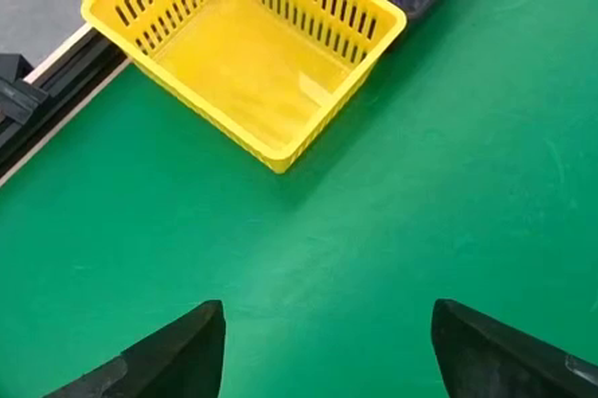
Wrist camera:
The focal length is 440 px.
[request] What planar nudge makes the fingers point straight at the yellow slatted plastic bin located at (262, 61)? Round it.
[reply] To face the yellow slatted plastic bin head-on, the hand should translate 0.03 metres left and 0.07 metres up.
